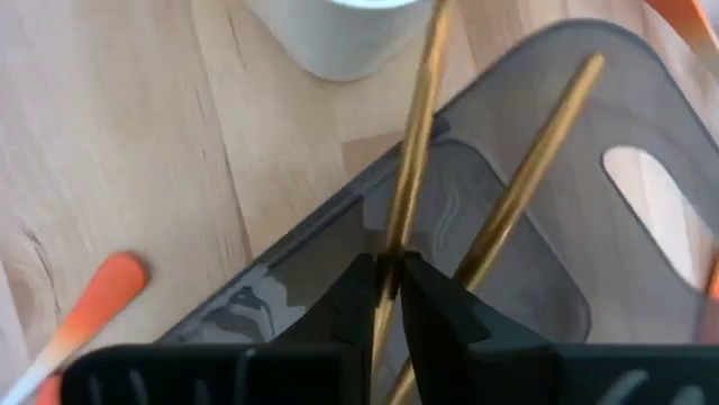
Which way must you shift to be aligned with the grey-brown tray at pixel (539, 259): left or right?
Right
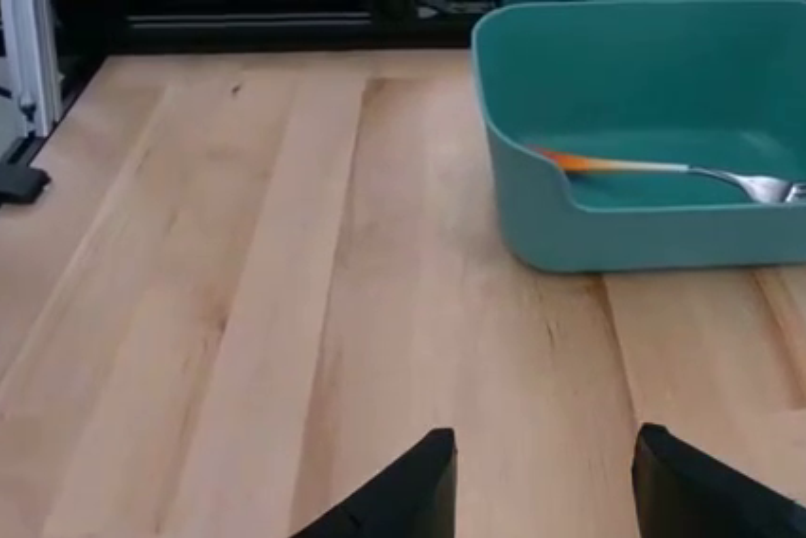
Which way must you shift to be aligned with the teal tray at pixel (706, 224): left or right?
Right
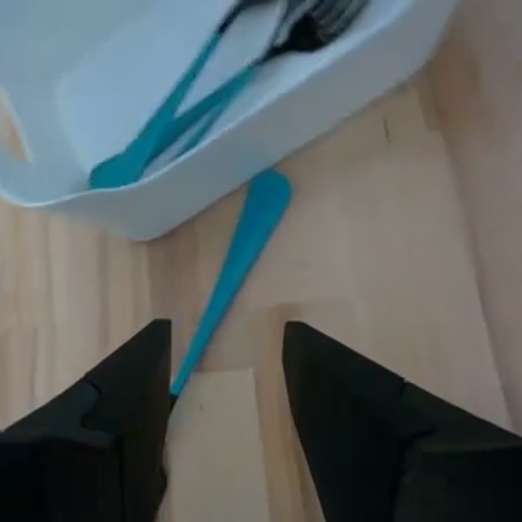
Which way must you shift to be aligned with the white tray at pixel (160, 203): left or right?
Left
